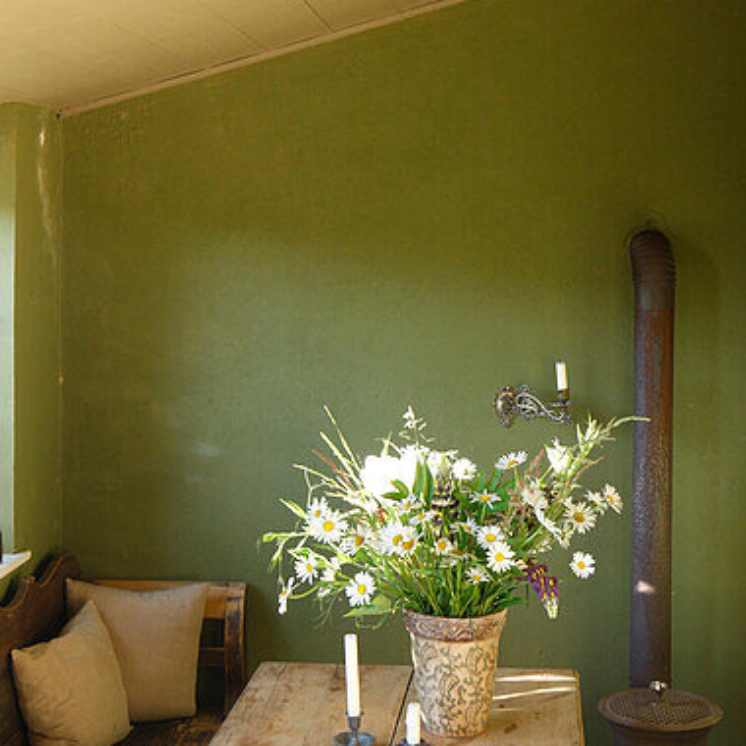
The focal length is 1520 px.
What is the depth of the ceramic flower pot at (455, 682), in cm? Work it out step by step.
Edge pixels: (455, 618), (455, 739)
Physical size ≈ 31.2 cm
Size in pixels = 739 - 618 = 121 px
Depth = focal length * physical size / size in pixels = 1520 * 31.2 / 121 = 391.9 cm
